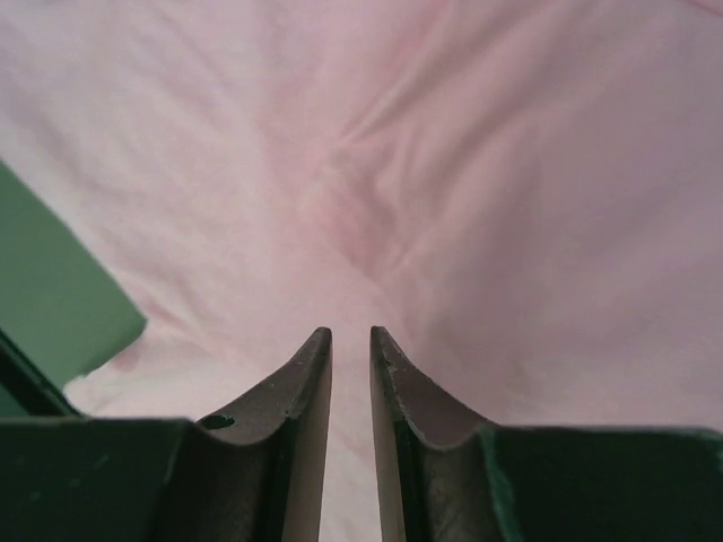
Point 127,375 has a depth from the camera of 0.247 m.
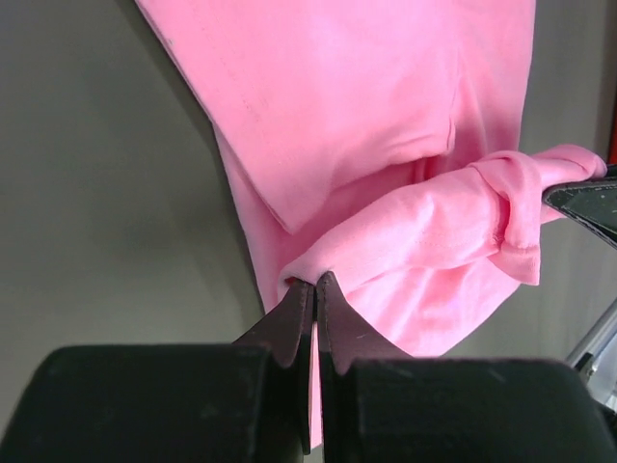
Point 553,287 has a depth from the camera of 0.448 m.
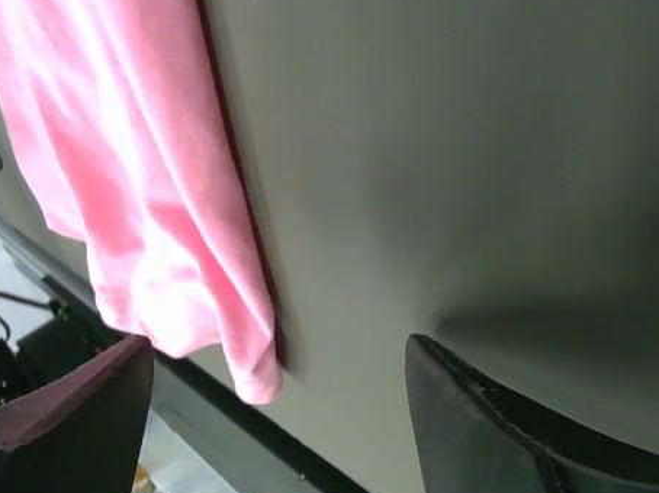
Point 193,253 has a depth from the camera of 0.202 m.
